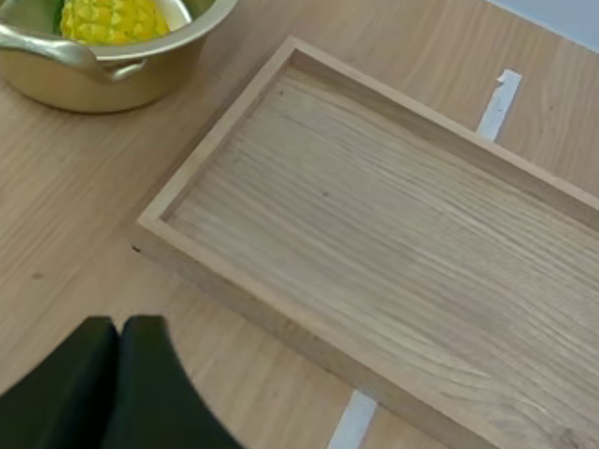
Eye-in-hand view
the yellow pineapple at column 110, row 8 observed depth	14 in
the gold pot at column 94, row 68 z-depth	13 in
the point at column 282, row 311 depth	13 in
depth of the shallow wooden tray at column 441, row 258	15 in
